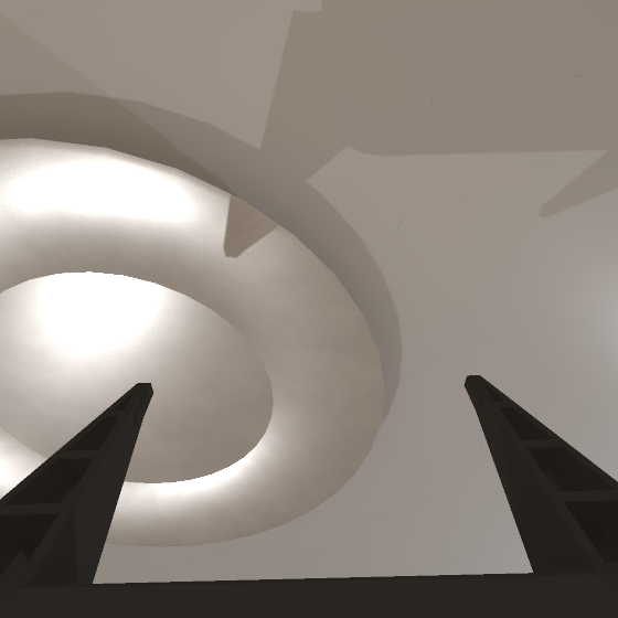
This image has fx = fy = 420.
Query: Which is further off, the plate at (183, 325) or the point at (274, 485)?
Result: The point at (274, 485).
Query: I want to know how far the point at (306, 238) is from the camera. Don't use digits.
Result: One hundred sixty-seven millimetres.
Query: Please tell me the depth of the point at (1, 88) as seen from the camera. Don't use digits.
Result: One hundred thirty-five millimetres.
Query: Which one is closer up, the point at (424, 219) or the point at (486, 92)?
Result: The point at (486, 92).
